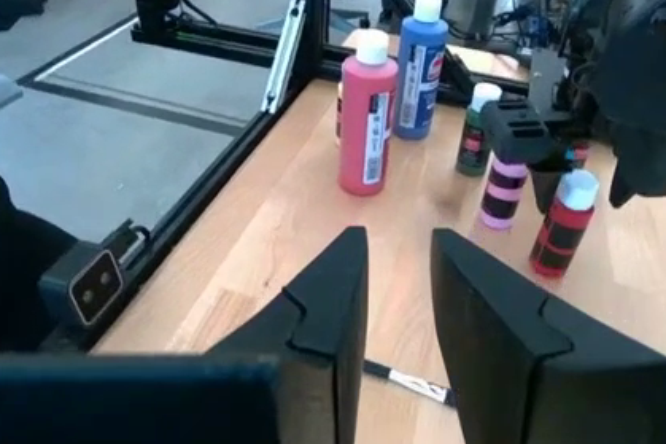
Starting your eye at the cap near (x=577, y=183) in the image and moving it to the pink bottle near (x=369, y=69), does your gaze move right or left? left
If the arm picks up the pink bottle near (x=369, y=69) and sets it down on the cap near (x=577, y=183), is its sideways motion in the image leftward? no
